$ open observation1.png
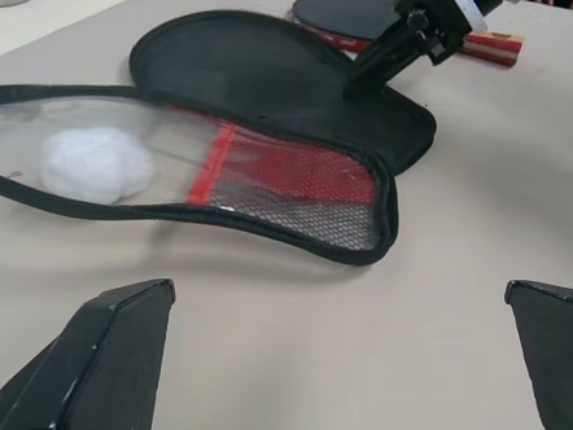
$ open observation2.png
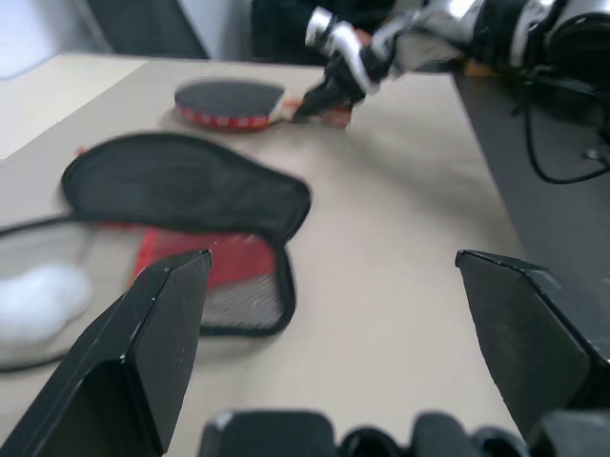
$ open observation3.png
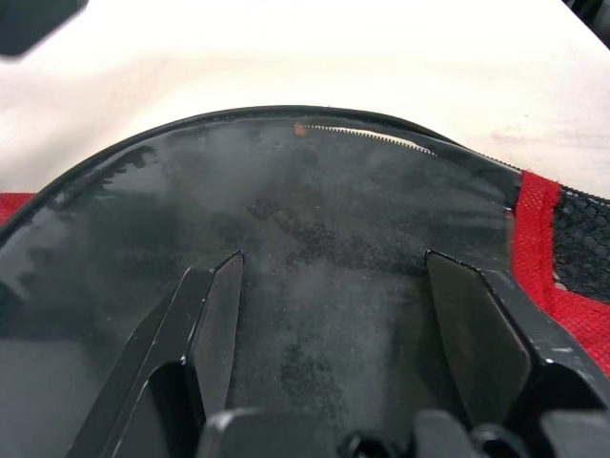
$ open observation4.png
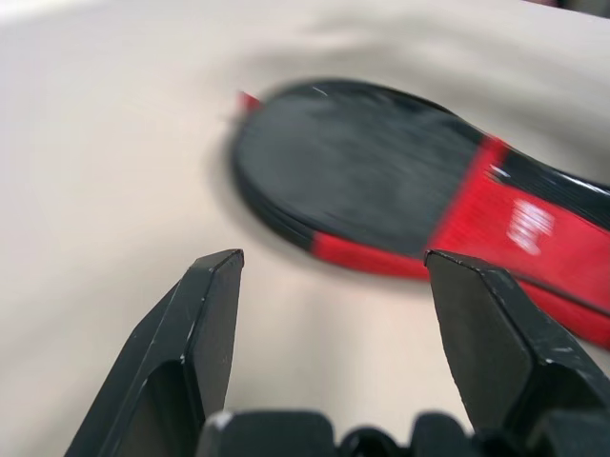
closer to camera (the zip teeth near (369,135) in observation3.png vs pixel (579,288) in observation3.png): Pixel (579,288) in observation3.png.
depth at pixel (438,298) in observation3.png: 9.7 centimetres.
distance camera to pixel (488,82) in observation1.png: 48.6 centimetres.
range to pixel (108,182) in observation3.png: 12.9 centimetres.
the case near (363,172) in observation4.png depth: 24.2 centimetres.
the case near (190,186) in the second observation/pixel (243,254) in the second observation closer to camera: Pixel (243,254) in the second observation.
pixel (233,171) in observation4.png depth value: 23.9 centimetres.
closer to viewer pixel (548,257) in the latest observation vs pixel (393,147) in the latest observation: Pixel (548,257) in the latest observation.
